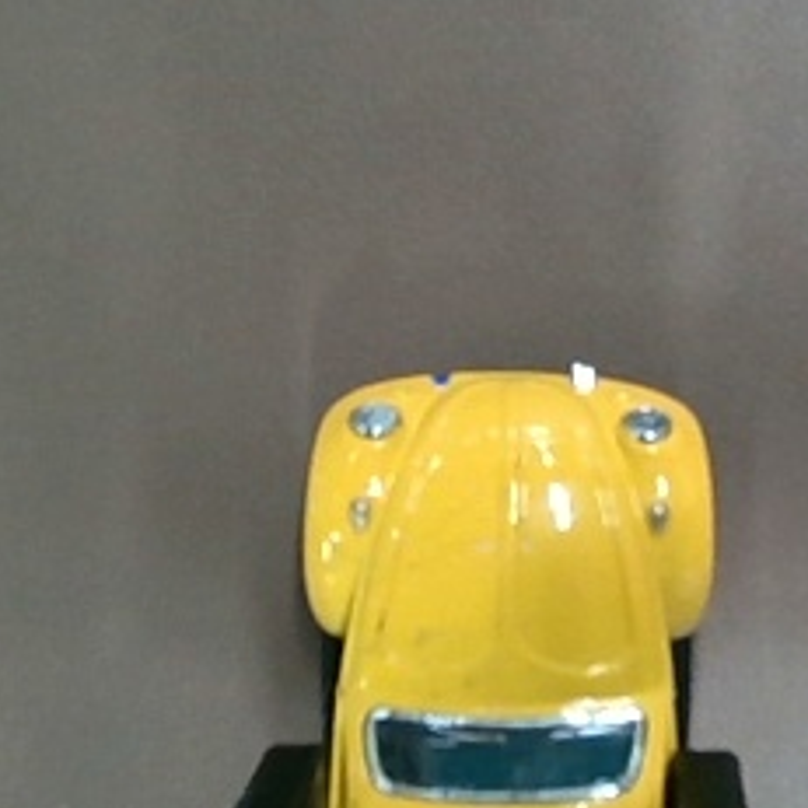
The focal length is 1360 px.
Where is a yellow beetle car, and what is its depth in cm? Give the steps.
Location: (505, 536)
Endpoints: (330, 767), (666, 767)
Apparent span = 666 - 330 = 336 px
Physical span ≈ 3.5 cm
Depth = focal length · physical span / apparent span = 1360 · 3.5 / 336 = 14.2 cm
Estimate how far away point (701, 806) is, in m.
0.141
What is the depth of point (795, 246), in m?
0.165
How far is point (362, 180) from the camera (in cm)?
16.4
